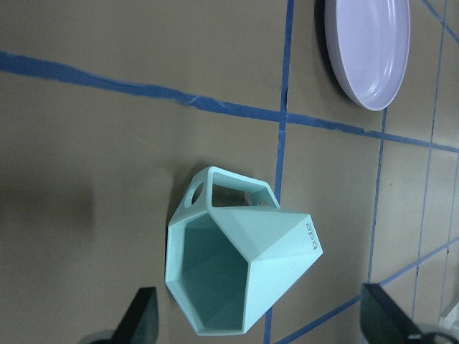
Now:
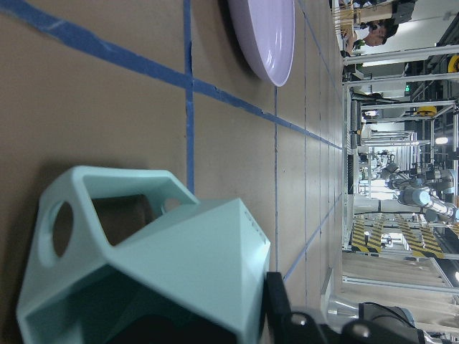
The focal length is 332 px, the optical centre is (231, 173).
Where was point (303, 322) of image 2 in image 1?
on the gripper
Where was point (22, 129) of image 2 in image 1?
[173, 156]
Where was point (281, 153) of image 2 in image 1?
[388, 167]
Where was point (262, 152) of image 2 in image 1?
[360, 166]
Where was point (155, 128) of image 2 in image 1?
[252, 152]
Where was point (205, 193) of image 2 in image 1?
[290, 197]
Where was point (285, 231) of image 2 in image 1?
[387, 240]
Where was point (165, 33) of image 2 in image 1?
[265, 86]
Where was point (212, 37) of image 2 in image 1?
[309, 78]
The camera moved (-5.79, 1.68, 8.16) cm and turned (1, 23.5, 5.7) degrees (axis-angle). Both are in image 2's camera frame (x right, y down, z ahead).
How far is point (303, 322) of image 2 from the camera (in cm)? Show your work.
In image 1: it moves with the camera, so can't triangulate
Depth ≈ 11.1 cm
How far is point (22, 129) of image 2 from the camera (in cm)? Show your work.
In image 1: (173, 156)
Lens distortion: small
Corrected for the turn = (173, 156) rotated by (-1, -23.5, -5.7) degrees = (11, 174)
Disparity in y = 174 − 129 = 45 px
Pixels from centre = 174 − 173 = 1 px
Depth = (focal length × move down − pixels from centre × move ahead) / disparity = (332 × 1.68 − 1 × 8.16) / 45 = (557.76 − 8.16) / 45 = 549.6 / 45 = 12.2 cm
